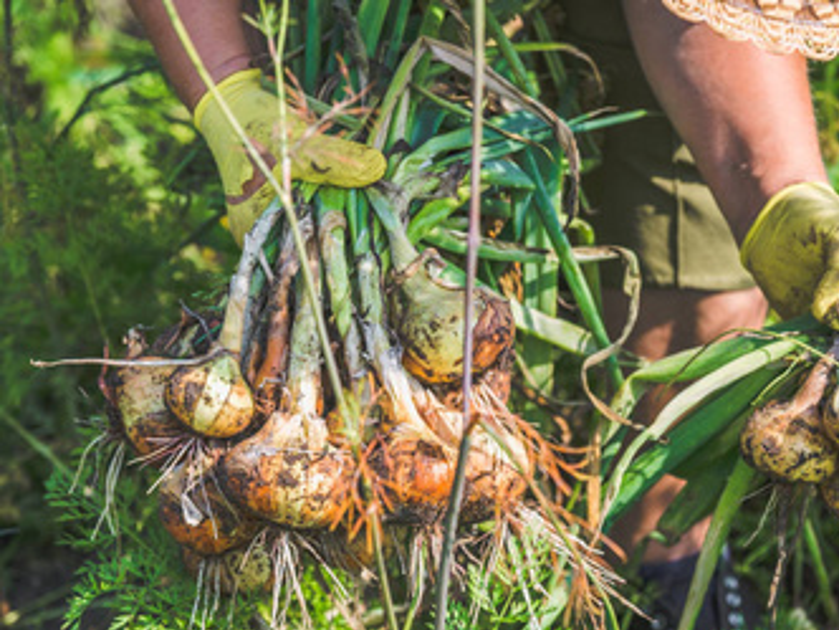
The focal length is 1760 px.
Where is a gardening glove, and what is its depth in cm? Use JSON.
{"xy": [266, 142], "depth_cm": 110.4}
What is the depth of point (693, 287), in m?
1.39
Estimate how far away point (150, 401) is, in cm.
106.9
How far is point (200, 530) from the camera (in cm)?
106.0
